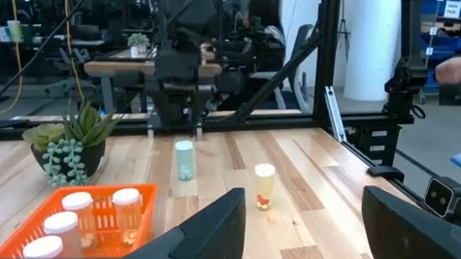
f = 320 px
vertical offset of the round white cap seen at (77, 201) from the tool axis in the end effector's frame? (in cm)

It's 11.0 centimeters down in the gripper's frame.

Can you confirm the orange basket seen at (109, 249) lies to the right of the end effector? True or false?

false

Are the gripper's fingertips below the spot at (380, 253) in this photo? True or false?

False.

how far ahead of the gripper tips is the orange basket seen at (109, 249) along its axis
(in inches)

Still 7.6 inches.

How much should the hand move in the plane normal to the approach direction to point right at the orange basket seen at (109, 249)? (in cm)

Move the gripper 20.1 centimeters left and 17.3 centimeters down.

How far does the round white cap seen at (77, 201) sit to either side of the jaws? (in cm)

About 22.2 centimeters left.

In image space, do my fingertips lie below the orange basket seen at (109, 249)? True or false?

False.

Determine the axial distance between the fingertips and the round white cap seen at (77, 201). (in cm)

Around 19.1 centimeters to go.

